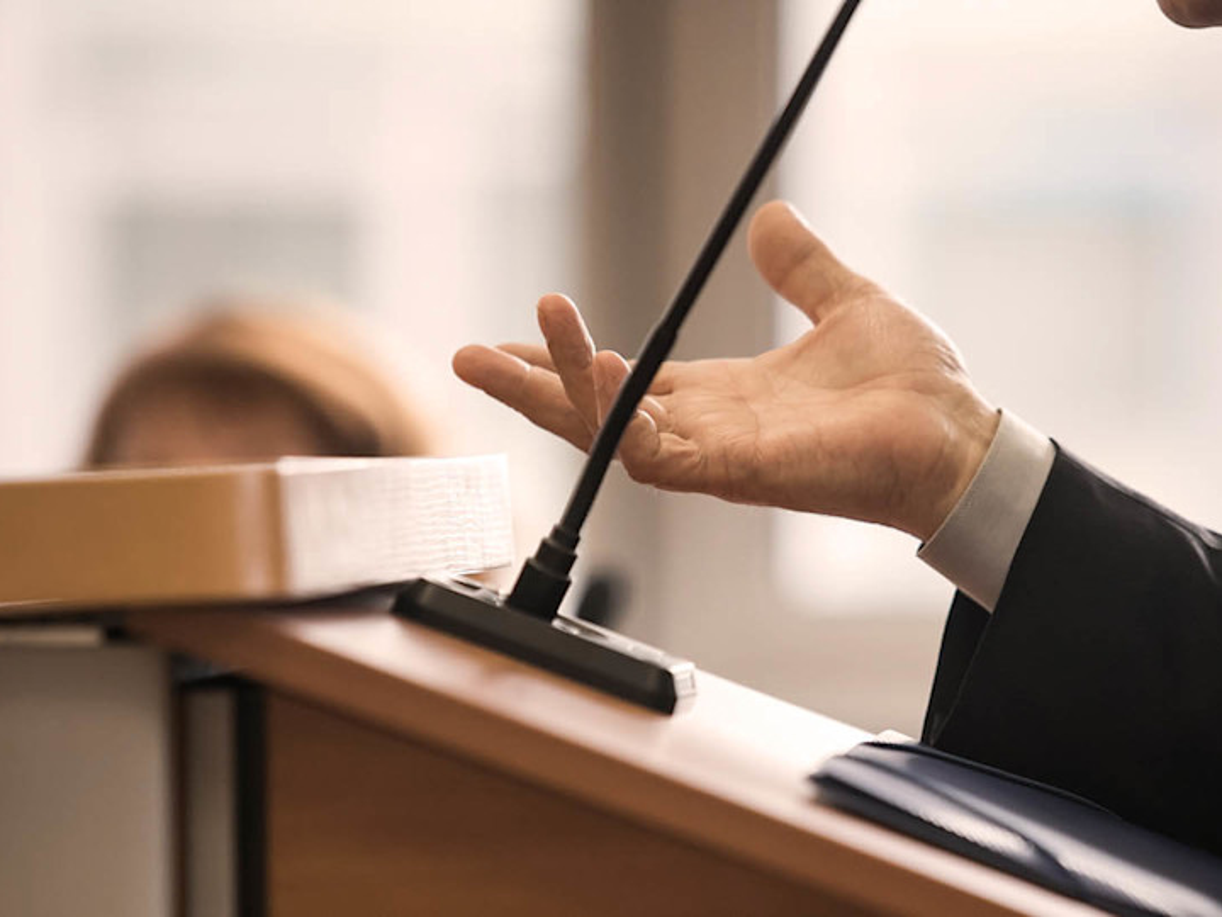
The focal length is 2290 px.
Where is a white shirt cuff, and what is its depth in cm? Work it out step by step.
Position in the image: (992, 513)
Edge pixels: (958, 588), (1032, 427)
Size in the image = sqrt((1032 - 958)^2 + (588 - 427)^2) = 177 px
Physical size: about 7.2 cm
Depth = focal length * physical size / size in the image = 2290 * 7.2 / 177 = 93.2 cm
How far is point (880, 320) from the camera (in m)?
0.959
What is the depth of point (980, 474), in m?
0.923
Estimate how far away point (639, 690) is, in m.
0.666
